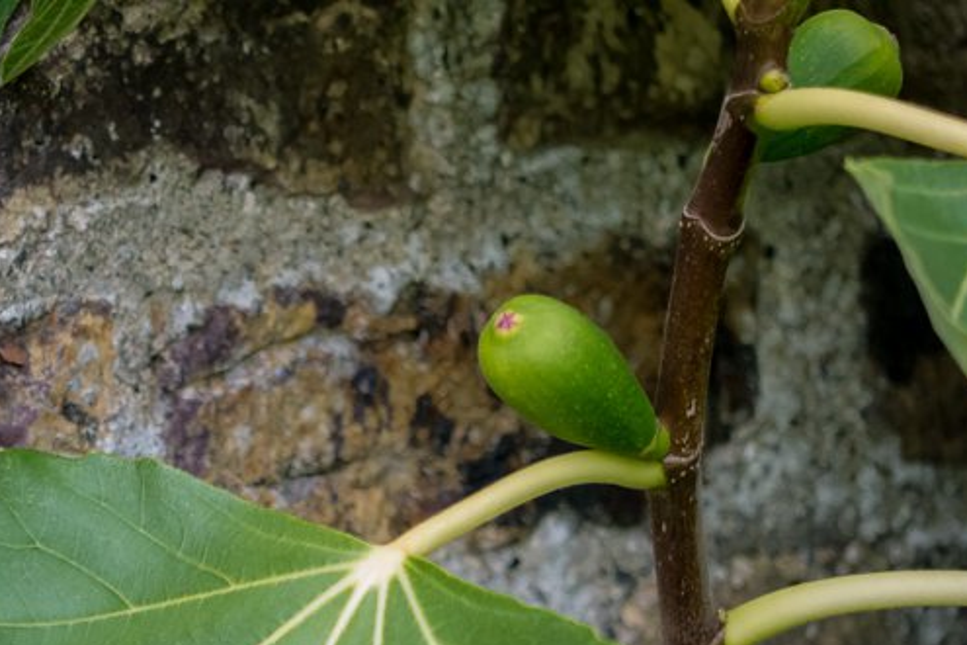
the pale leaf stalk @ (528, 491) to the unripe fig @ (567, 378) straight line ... 2.9 centimetres
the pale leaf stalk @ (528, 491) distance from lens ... 42.1 centimetres
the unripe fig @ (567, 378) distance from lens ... 40.2 centimetres
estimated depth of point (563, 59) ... 54.2 centimetres
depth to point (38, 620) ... 43.1 centimetres
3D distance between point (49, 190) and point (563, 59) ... 13.2 centimetres
